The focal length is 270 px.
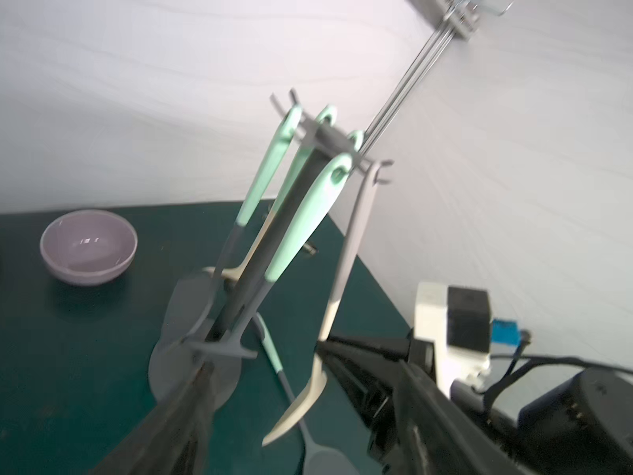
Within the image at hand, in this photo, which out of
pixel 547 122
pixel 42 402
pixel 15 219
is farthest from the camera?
pixel 547 122

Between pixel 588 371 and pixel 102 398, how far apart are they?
489mm

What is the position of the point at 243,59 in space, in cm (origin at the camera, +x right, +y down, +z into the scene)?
(-12.7, -28.6, 44.5)

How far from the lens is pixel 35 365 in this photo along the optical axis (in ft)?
1.05

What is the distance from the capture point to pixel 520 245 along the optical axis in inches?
23.70

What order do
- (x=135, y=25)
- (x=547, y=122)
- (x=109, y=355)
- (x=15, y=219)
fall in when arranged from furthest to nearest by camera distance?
1. (x=547, y=122)
2. (x=15, y=219)
3. (x=109, y=355)
4. (x=135, y=25)

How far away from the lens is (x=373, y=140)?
0.80 m

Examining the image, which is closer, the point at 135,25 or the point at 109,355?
the point at 135,25

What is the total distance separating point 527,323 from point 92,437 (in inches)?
31.05

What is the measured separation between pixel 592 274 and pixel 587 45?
395 mm

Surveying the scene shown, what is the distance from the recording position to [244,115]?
0.53m

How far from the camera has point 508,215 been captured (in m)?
0.61

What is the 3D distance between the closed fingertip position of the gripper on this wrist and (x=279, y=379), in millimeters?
420

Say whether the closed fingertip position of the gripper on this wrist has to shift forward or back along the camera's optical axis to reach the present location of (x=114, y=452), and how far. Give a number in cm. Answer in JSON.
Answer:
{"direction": "back", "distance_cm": 3.8}

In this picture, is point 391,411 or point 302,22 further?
point 302,22

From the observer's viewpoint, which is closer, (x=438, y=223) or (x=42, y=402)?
(x=42, y=402)

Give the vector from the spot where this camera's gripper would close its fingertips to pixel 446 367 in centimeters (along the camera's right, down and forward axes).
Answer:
(9.3, 3.6, 9.3)

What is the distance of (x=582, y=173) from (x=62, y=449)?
2.912 feet

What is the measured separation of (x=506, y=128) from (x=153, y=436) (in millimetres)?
745

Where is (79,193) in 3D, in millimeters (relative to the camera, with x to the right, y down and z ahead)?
(-427, -74, 456)

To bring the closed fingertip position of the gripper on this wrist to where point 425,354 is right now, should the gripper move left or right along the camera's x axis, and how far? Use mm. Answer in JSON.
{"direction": "right", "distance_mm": 82}

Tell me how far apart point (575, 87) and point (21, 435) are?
0.96m

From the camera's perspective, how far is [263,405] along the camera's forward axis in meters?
0.43

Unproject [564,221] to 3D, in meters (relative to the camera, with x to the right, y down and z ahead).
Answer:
(0.490, -0.032, 0.550)

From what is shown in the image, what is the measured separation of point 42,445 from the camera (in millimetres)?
286

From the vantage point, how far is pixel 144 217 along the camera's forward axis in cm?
52.3

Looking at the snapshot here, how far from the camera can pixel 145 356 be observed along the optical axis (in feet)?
1.27
